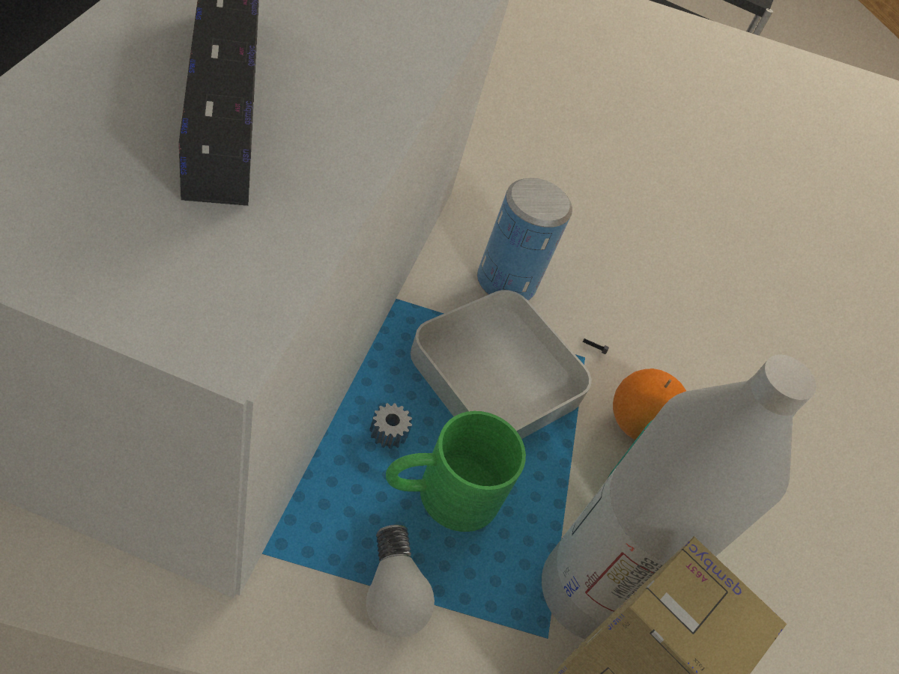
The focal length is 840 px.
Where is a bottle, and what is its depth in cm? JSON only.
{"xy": [679, 490], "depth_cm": 49.7}
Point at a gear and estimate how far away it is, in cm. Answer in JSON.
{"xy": [390, 425], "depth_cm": 72.4}
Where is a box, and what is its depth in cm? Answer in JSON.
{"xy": [219, 103], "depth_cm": 48.8}
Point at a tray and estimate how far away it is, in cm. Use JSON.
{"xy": [500, 362], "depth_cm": 81.7}
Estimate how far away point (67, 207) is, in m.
0.474
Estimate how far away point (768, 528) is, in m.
0.772
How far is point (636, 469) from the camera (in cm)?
53.4
